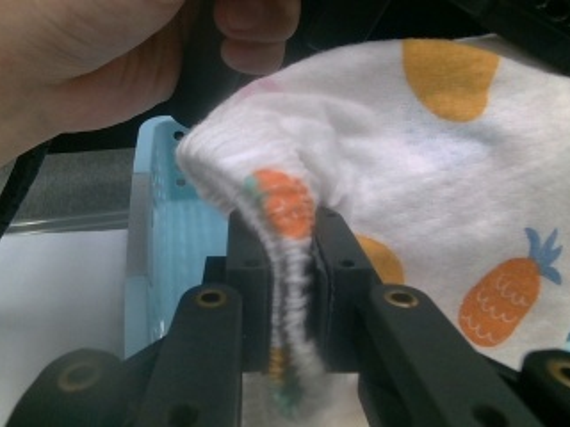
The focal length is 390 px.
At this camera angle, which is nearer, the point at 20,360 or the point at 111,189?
the point at 20,360

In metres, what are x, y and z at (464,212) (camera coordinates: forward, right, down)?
(0.115, 0.050, 0.000)

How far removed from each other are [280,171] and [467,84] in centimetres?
6.1

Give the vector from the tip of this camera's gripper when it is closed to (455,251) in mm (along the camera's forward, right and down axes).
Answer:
(2, 50, 5)

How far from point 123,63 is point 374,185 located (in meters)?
0.096

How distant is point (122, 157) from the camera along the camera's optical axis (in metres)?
1.366

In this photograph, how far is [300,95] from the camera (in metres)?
0.112

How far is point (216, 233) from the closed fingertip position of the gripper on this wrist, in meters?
0.212

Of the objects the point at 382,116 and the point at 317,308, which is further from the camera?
the point at 382,116

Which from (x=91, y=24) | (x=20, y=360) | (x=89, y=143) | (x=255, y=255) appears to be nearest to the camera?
(x=255, y=255)

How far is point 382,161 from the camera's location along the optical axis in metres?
0.115

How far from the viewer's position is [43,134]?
0.460 ft

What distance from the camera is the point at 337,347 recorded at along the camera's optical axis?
0.078 metres

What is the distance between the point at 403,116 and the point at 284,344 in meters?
0.074

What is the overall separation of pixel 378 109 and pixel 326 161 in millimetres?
24

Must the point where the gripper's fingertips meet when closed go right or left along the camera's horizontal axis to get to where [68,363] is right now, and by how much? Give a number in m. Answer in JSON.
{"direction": "left", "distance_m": 0.029}

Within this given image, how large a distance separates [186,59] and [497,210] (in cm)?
11.8

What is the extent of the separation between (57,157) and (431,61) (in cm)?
150.7

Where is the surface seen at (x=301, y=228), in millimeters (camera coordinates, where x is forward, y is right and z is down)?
(89, 4, 3)

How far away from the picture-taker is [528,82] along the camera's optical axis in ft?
0.368

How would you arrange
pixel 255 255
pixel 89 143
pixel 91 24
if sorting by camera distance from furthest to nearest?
pixel 89 143
pixel 91 24
pixel 255 255

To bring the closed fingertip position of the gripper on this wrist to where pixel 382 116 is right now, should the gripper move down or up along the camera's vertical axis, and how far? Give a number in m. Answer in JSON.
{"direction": "up", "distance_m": 0.035}

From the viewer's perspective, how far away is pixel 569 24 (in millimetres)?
118

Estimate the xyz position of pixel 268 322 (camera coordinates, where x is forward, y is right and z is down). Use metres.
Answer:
(0.079, -0.004, 0.022)

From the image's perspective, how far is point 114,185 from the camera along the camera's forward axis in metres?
1.271

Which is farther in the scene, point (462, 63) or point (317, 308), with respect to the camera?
point (462, 63)

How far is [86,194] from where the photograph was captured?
1234mm
